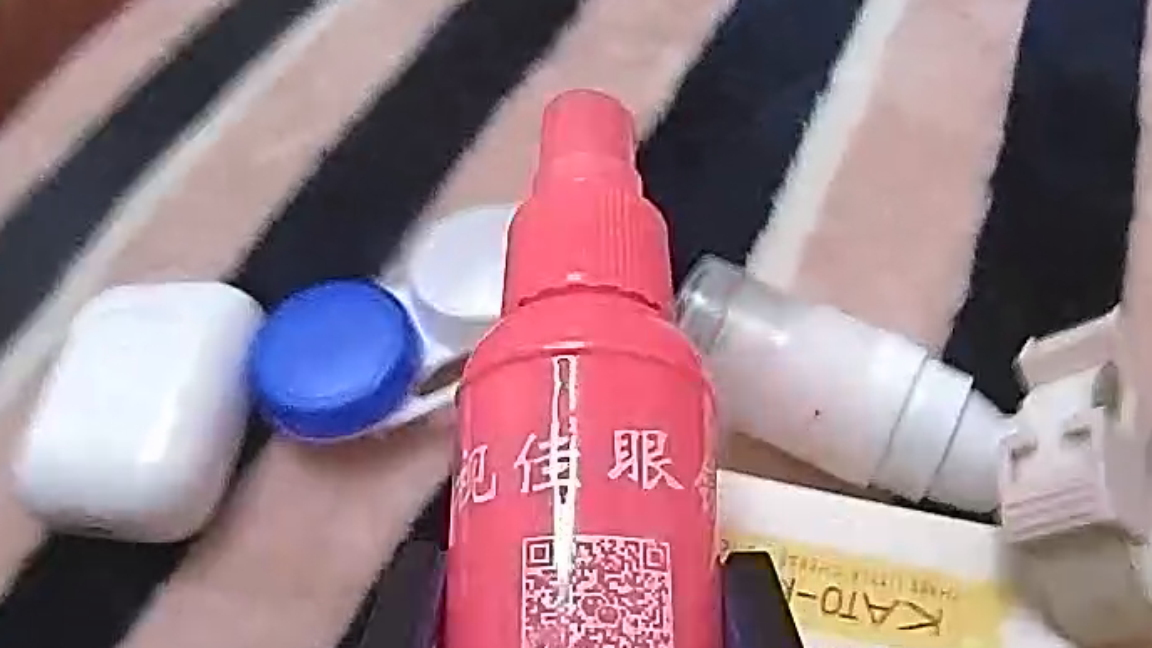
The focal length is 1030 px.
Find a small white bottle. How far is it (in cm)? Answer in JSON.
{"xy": [846, 387], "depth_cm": 15.4}
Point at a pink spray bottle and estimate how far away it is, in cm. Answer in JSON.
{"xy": [581, 635], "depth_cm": 9.7}
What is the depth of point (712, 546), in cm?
10.9
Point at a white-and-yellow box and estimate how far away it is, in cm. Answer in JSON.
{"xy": [905, 635], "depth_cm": 13.3}
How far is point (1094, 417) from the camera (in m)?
0.126
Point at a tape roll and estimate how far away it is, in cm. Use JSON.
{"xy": [1099, 546], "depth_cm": 12.1}
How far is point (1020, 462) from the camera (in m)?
0.131
